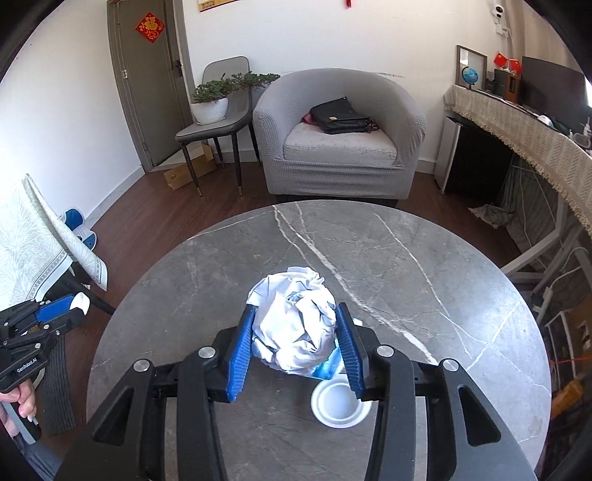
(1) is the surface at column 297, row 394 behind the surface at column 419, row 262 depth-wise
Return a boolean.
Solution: false
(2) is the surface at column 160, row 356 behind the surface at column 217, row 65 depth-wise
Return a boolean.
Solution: false
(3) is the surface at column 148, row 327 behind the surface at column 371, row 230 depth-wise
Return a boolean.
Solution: false
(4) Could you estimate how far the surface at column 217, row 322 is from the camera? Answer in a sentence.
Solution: I'd estimate 0.187 m.
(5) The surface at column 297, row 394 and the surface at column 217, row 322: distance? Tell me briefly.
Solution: Roughly 0.094 m.
